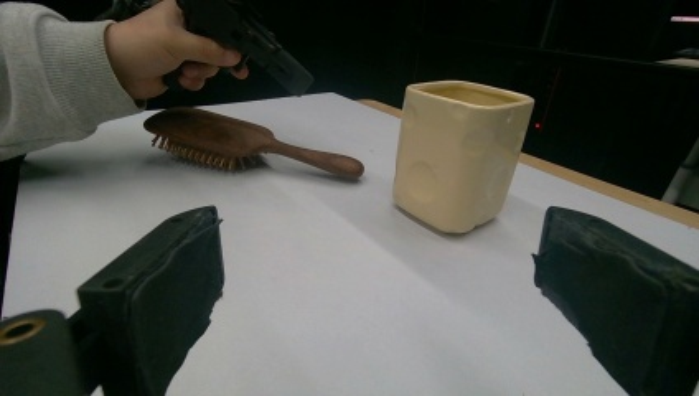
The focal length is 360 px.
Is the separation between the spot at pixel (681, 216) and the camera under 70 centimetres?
yes
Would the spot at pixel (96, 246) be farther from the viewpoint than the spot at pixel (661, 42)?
no
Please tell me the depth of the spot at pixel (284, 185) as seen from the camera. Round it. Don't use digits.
thirty-six centimetres
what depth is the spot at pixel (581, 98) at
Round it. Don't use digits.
one hundred sixty centimetres
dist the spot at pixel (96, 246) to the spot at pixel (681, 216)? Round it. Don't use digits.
fifty-six centimetres
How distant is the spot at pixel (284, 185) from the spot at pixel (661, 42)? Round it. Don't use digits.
one hundred forty-eight centimetres
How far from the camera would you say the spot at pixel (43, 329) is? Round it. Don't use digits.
five centimetres
